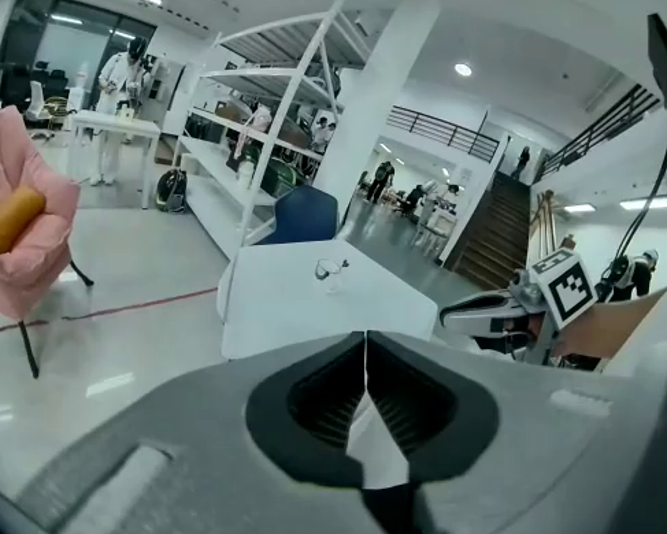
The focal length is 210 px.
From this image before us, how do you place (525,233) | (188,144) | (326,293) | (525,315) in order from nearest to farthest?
(525,315) → (326,293) → (188,144) → (525,233)

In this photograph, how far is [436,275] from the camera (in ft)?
8.579

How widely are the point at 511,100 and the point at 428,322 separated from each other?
7398mm

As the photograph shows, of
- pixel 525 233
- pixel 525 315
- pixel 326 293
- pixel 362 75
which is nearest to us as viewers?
pixel 525 315

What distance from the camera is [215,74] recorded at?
4.639 ft

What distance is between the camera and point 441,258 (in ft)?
9.426

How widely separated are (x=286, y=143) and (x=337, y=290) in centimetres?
104.9

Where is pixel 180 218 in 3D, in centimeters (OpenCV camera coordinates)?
(-159.4, -43.8, 190.3)

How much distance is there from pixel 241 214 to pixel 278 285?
1.764 m

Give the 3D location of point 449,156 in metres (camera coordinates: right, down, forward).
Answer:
(3.373, -3.205, 4.862)

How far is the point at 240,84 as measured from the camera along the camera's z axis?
1.559 m

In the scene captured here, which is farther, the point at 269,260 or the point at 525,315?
the point at 269,260

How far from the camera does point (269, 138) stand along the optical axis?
1.066 m

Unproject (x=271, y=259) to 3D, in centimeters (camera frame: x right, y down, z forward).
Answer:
(-22.7, -2.5, 76.3)

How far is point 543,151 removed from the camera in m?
3.634

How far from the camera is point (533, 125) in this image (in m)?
3.554

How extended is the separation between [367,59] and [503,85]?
19.456 feet

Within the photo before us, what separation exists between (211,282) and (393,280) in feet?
4.093

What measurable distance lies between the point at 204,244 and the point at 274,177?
0.892 metres

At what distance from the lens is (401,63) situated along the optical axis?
99.3 centimetres

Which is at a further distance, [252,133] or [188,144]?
[188,144]

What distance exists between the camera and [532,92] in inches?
105.48
